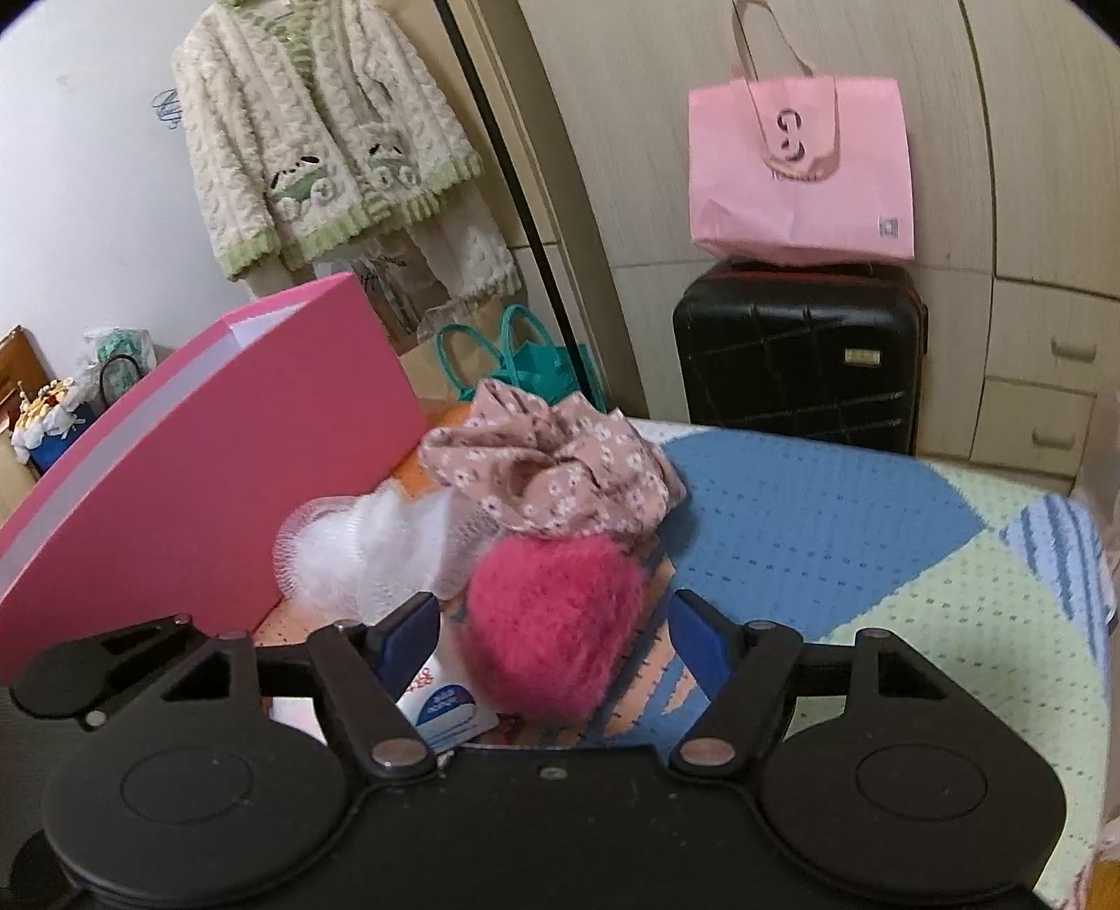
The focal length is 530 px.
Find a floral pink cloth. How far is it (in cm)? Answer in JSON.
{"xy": [569, 469], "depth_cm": 17.0}
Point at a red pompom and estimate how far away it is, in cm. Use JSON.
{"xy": [554, 611], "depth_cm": 14.1}
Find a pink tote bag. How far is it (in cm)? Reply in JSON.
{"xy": [799, 169], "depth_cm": 53.6}
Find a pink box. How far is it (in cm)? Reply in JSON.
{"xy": [289, 402], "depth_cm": 23.2}
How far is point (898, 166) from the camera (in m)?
0.449
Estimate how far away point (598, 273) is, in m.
1.164
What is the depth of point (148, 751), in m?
0.044
